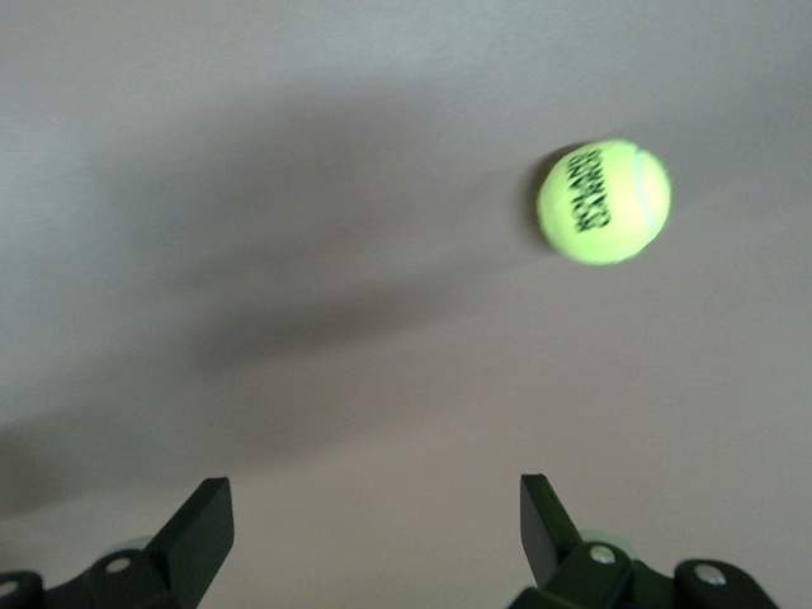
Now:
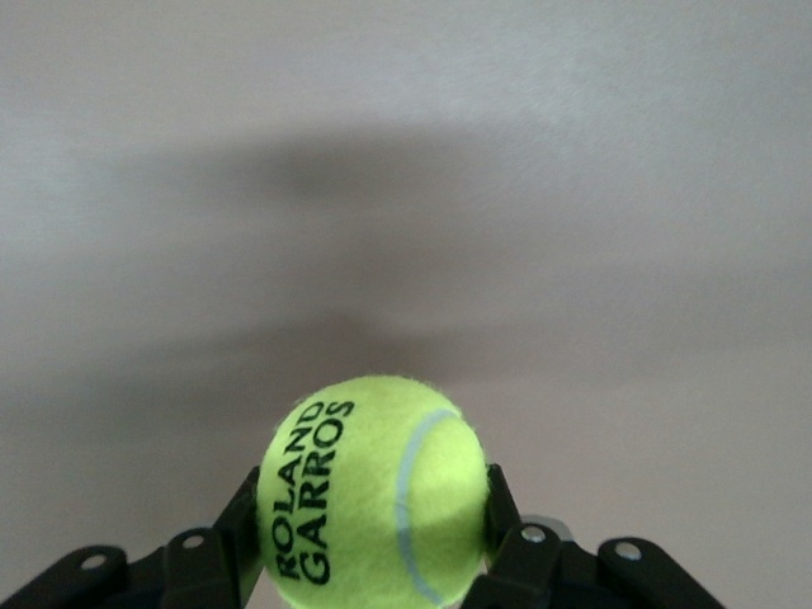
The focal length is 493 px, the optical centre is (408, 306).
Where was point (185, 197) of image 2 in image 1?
[324, 86]
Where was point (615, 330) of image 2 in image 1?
[704, 141]
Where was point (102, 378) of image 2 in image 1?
[266, 271]
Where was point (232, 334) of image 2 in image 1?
[376, 207]
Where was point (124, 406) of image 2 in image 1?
[288, 293]
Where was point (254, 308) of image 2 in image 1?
[393, 180]
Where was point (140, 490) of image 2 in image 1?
[308, 368]
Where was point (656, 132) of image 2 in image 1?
out of view
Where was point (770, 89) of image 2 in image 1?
out of view
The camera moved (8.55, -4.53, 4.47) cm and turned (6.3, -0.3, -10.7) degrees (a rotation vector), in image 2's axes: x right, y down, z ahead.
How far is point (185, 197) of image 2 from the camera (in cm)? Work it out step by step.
Match in image 1: (324, 86)
Lens distortion: small
With the camera's turn undone = (324, 86) rotated by (-6.3, 0.3, 10.7) degrees = (366, 137)
Disparity in x = 366 - 185 = 181 px
Pixels from centre = 366 - 408 = -42 px
Depth = (focal length × move right - pixels from centre × move ahead) / disparity = (493 × 8.55 - (-42) × 4.47) / 181 = (4215.15 - (-187.74)) / 181 = 4402.89 / 181 = 24.3 cm
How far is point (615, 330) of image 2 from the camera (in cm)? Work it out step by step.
Match in image 1: (704, 141)
Lens distortion: small
With the camera's turn undone = (704, 141) rotated by (-6.3, 0.3, 10.7) degrees = (720, 255)
Disparity in x = 720 - 615 = 105 px
Pixels from centre = 720 - 408 = 312 px
Depth = (focal length × move right - pixels from centre × move ahead) / disparity = (493 × 8.55 - 312 × 4.47) / 105 = (4215.15 - 1394.64) / 105 = 2820.51 / 105 = 26.9 cm
